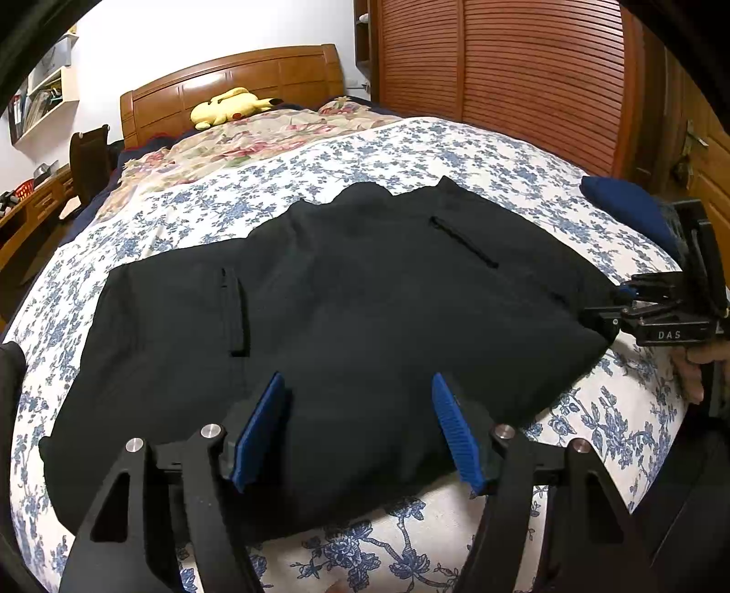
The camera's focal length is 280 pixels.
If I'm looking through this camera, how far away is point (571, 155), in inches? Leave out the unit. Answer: 22
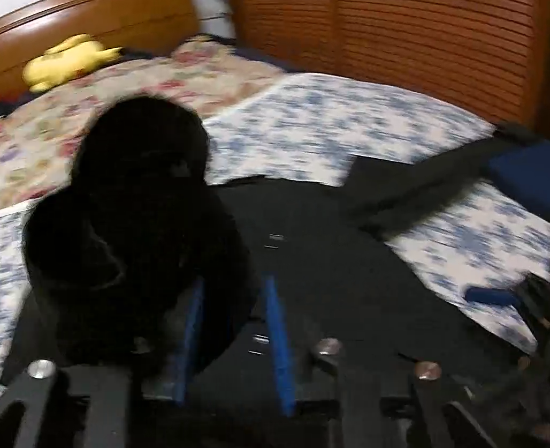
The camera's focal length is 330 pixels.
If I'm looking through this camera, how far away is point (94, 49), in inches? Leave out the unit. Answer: 48
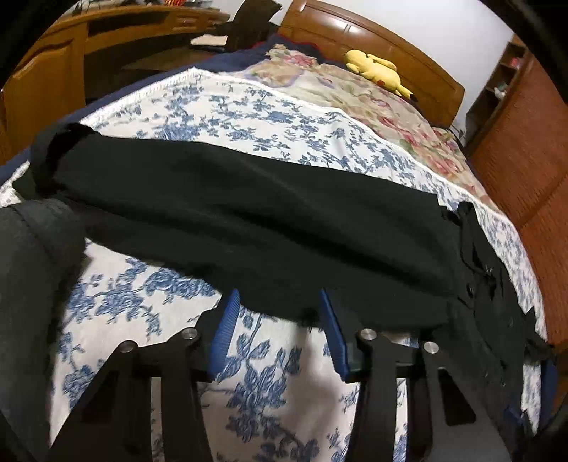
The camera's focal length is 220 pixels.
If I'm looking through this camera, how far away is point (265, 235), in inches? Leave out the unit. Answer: 6
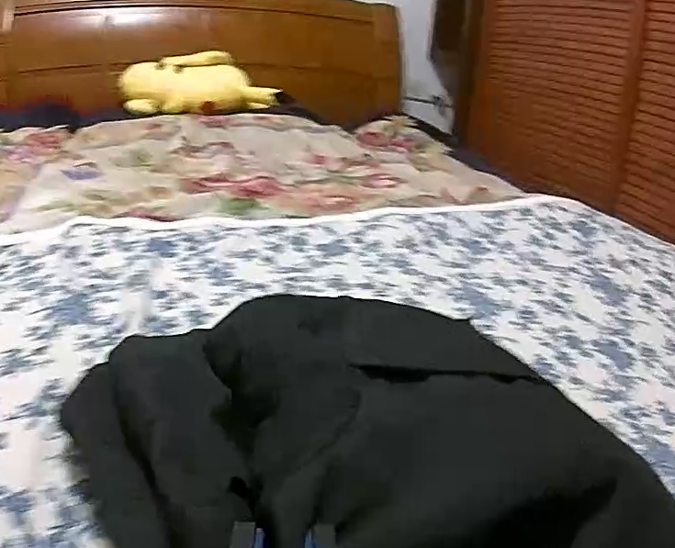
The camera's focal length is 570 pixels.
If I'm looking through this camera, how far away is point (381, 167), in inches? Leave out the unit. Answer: 51
